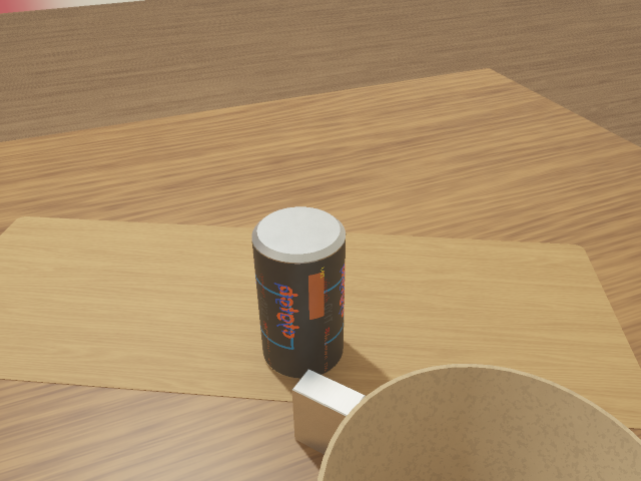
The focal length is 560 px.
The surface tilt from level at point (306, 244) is 0 deg.
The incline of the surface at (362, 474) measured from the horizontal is 65 deg.
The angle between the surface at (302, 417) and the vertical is 0 deg.
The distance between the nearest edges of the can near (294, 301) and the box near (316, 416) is 33mm.
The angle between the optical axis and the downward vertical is 54 deg.
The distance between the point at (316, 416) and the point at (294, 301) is 77mm.
